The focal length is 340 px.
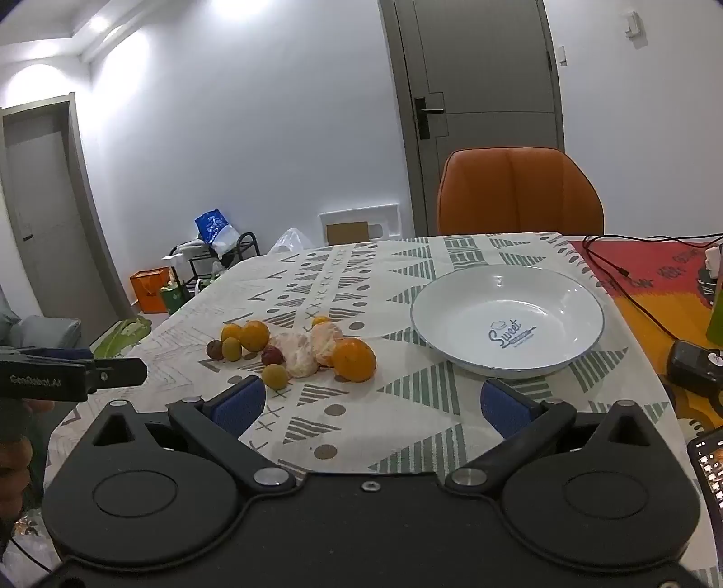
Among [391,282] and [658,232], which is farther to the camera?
[658,232]

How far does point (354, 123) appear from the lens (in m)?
1.636

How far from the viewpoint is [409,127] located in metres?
1.605

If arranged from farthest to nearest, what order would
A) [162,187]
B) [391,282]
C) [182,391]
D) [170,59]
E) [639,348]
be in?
[162,187] > [170,59] > [391,282] > [182,391] > [639,348]

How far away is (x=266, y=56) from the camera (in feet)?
4.881

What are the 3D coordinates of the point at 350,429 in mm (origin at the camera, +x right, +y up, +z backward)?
(-17, -107, -264)

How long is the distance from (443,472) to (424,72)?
1801 millimetres

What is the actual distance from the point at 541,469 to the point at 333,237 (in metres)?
1.911

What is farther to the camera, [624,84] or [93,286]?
[93,286]

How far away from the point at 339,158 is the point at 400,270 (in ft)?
4.725

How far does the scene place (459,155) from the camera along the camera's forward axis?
81.7 centimetres

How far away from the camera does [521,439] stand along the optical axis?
0.068m

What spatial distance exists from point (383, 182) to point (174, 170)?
143.1 cm

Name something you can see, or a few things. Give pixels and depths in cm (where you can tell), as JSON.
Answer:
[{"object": "empty white plate", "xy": [434, 307], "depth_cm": 37.2}, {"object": "phone", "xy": [710, 470]}, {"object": "orange chair", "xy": [519, 192], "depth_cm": 82.4}]

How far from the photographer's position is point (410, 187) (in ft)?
5.762

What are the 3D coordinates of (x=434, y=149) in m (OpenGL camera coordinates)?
(0.327, 0.785, -1.640)

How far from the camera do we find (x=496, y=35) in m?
1.268

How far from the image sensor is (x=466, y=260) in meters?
0.518
